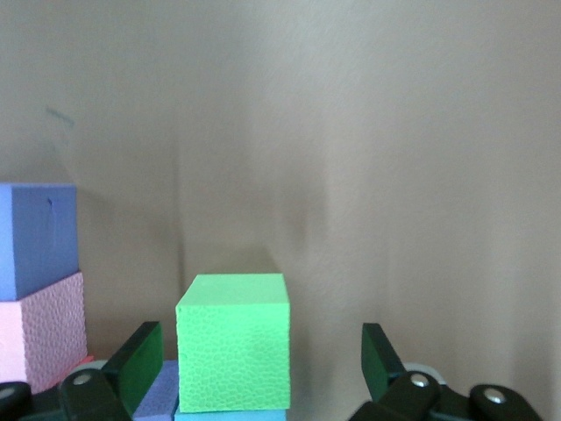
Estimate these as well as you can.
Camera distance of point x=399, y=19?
0.228 m

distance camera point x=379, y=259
0.240 m

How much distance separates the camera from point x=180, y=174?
0.229 m

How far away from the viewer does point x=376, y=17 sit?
0.228 m

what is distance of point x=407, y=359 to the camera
0.247 m

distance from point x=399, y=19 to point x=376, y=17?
0.016 m

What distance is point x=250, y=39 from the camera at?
0.225 m

